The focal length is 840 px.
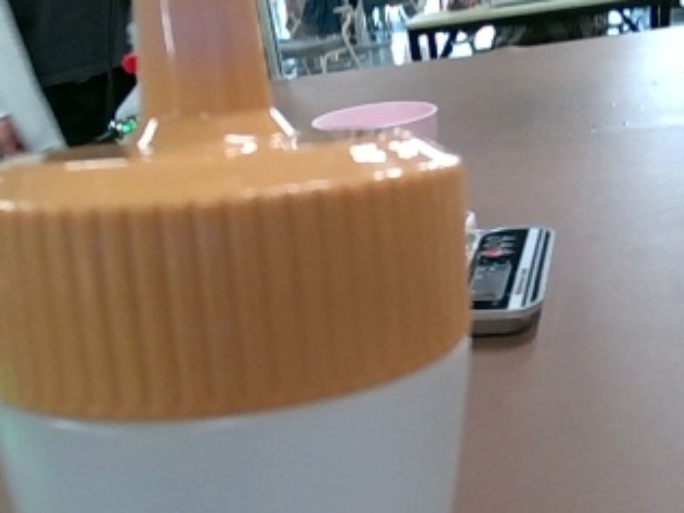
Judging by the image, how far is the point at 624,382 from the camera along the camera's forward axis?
0.409 meters

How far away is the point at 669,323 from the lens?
1.510ft

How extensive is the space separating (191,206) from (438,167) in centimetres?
2.3

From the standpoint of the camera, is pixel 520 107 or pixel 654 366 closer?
pixel 654 366

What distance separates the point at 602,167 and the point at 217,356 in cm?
76.0

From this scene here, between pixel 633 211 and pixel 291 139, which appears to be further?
pixel 633 211

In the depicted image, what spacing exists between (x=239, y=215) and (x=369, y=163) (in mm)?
13

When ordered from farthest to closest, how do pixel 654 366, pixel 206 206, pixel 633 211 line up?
pixel 633 211 > pixel 654 366 > pixel 206 206

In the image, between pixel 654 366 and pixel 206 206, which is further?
pixel 654 366

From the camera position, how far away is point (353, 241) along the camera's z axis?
68 mm

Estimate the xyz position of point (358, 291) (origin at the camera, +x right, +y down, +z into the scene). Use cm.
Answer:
(0.1, 0.3, 6.9)

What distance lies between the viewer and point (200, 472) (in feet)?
0.225

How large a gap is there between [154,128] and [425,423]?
0.037m

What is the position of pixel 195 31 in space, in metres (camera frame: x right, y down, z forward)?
(-0.013, -0.020, 0.080)

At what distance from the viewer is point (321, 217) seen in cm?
6.7

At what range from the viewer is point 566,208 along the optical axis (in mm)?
685

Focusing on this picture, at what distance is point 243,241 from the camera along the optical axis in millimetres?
65

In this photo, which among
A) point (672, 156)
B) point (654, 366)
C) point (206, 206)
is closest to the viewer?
point (206, 206)

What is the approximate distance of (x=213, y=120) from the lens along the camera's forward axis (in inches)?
3.12

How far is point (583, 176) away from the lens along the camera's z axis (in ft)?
2.513

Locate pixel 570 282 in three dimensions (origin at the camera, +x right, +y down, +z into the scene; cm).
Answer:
(14.7, 1.7, 53.7)

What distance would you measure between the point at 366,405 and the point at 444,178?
0.021m
